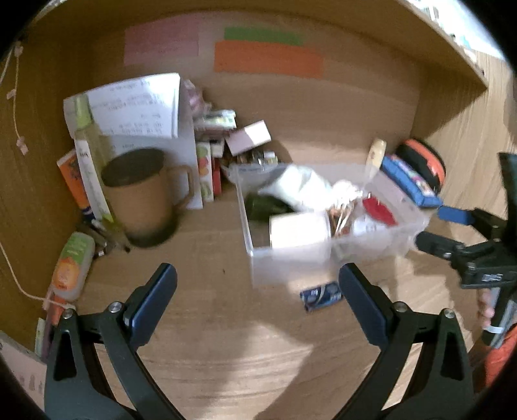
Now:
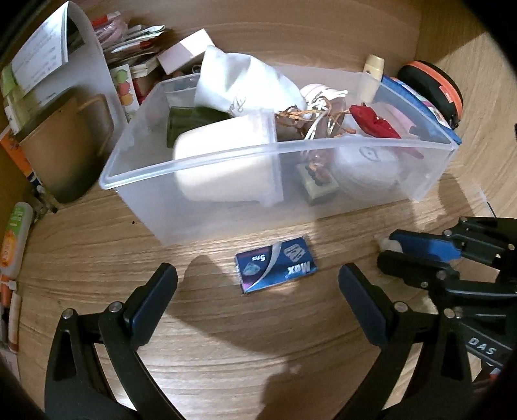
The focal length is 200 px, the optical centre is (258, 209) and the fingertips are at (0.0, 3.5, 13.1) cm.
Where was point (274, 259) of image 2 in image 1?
[322, 293]
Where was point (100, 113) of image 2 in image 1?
[182, 179]
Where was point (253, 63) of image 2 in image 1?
[312, 175]
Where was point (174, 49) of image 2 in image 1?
[239, 135]
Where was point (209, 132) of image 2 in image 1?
[291, 224]
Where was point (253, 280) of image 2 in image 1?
[312, 305]
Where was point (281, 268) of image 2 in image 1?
[326, 298]
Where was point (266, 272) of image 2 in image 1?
[318, 300]
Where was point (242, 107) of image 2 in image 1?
[304, 205]
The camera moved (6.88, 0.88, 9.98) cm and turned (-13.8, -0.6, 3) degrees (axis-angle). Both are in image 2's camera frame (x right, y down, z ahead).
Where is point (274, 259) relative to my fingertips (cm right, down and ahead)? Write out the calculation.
In image 1: (322, 293)
Lens distortion: too large to triangulate
Depth ≈ 12.1 cm
Right of the camera = (x - centre x) * depth / focal length = (274 - 258) * 12.1 / 200 = 1.0 cm
Down from the camera = (y - centre y) * depth / focal length = (259 - 209) * 12.1 / 200 = 3.0 cm
Offset = (right, down, depth) - fingertips = (1.0, 3.0, 12.1) - (0.0, 3.5, 13.1) = (1.0, -0.5, -1.0) cm
Between the fingers? yes
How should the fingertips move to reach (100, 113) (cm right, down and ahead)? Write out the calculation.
In image 1: (182, 179)
Lens distortion: too large to triangulate
Depth ≈ 14.8 cm
Right of the camera ≈ -17.5 cm
Down from the camera ≈ -10.6 cm
Offset = (right, down, depth) - fingertips = (-17.5, -10.6, 14.8) - (0.0, 3.5, 13.1) = (-17.5, -14.1, 1.7) cm
Between the fingers? no
